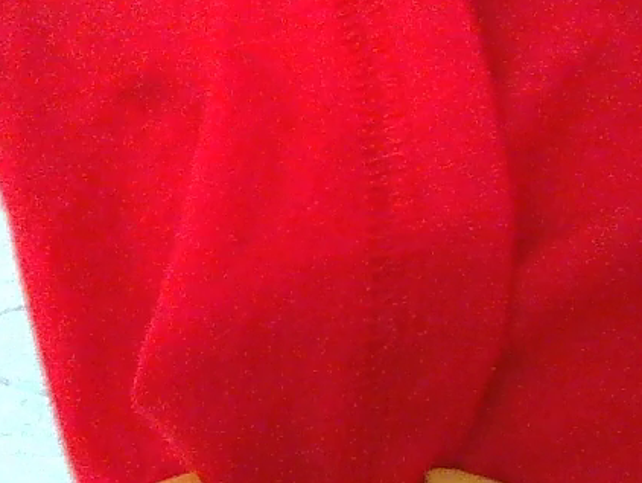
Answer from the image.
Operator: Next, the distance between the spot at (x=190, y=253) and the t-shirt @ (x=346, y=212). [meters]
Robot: 0.023 meters
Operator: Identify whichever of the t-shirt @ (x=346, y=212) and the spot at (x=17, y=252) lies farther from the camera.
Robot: the spot at (x=17, y=252)
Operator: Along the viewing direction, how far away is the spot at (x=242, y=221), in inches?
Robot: 3.4 inches
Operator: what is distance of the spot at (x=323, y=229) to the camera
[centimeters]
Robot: 8.5 centimeters
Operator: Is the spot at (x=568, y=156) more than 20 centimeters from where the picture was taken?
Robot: no
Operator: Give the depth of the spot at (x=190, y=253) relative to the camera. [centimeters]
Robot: 8.7 centimeters
